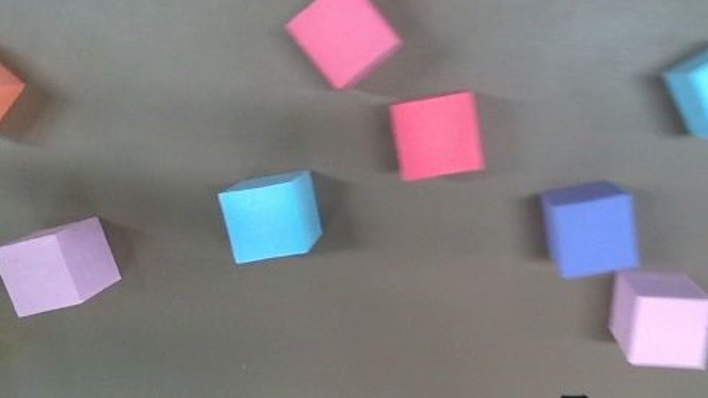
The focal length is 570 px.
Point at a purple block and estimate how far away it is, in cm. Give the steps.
Pixel: (57, 266)
Edge pixels: (43, 231), (71, 305)
Size in the image = sqrt((71 - 43)**2 + (305 - 231)**2) = 79 px
Real size ~ 6.5 cm
Depth = focal length * real size / size in the image = 570 * 6.5 / 79 = 46.9 cm
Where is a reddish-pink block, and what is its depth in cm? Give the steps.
Pixel: (343, 32)
Edge pixels: (312, 60), (374, 9)
Size in the image = sqrt((374 - 312)**2 + (60 - 9)**2) = 80 px
Real size ~ 5.9 cm
Depth = focal length * real size / size in the image = 570 * 5.9 / 80 = 42.0 cm
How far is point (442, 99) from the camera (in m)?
0.422
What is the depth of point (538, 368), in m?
0.533
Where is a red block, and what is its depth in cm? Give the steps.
Pixel: (436, 130)
Edge pixels: (396, 142), (478, 129)
Size in the image = sqrt((478 - 396)**2 + (142 - 129)**2) = 83 px
Real size ~ 6.3 cm
Depth = focal length * real size / size in the image = 570 * 6.3 / 83 = 43.3 cm
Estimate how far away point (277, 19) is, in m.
0.469
